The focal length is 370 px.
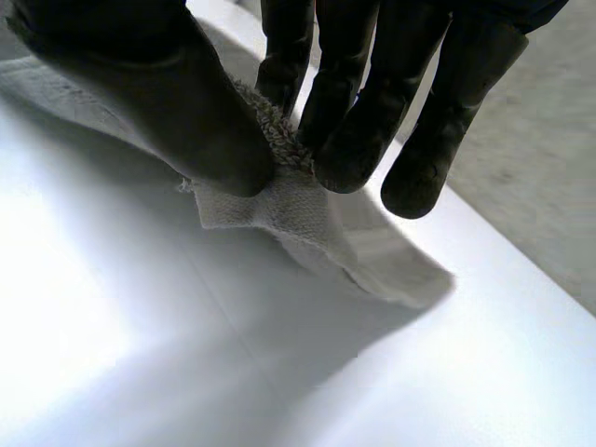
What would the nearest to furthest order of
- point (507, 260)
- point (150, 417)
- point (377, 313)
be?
point (150, 417)
point (377, 313)
point (507, 260)

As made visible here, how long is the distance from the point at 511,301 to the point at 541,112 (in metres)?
0.302

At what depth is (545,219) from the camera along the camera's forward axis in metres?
0.572

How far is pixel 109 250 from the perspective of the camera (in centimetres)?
24.2

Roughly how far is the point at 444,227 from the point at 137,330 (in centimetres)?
43.7

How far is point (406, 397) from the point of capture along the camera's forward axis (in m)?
0.267

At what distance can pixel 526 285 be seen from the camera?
0.509 m

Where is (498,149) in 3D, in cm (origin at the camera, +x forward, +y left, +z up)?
(60.0, -33.6, 11.7)

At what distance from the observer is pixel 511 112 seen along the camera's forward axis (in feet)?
1.900

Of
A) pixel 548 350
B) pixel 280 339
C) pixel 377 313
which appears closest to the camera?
pixel 280 339

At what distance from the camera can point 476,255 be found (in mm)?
502

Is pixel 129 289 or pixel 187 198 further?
pixel 187 198

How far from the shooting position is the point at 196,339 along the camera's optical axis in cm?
22.6

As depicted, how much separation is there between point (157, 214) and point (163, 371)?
0.401ft

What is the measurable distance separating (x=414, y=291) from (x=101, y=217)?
0.941 feet

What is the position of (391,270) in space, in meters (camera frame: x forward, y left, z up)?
(0.372, -0.098, -0.051)

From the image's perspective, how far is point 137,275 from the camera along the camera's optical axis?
23.8 cm

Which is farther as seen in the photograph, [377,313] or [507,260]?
[507,260]

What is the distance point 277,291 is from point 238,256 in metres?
0.041

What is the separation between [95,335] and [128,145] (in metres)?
0.181

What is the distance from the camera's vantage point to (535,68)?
0.549 meters

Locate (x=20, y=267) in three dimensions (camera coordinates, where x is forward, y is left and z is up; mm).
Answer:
(211, 159, -27)

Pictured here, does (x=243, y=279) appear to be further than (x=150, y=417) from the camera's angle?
Yes
